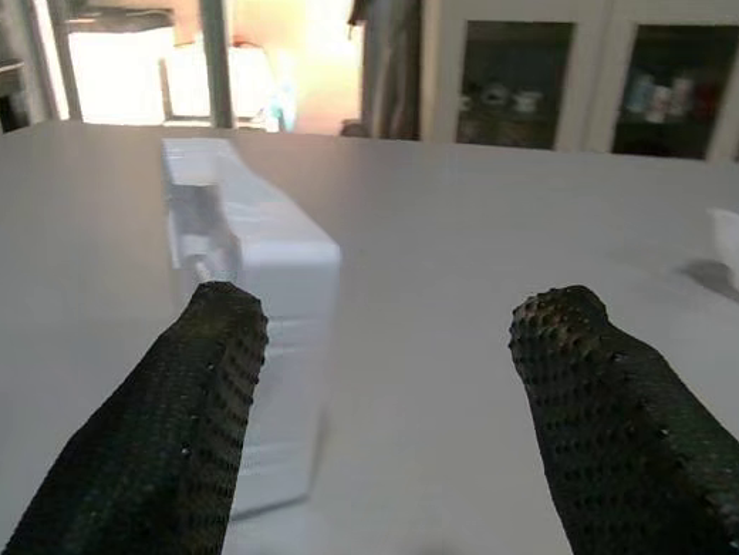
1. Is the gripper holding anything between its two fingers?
No, the space between the two fingers is empty.
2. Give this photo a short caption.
Open dark gripper over a pale tabletop
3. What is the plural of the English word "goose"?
Geese
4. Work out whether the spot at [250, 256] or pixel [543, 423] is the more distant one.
The spot at [250, 256].
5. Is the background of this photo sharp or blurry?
Blurry
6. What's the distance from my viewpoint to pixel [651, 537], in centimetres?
About 7 centimeters.
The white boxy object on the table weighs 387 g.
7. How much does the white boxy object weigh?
387 g
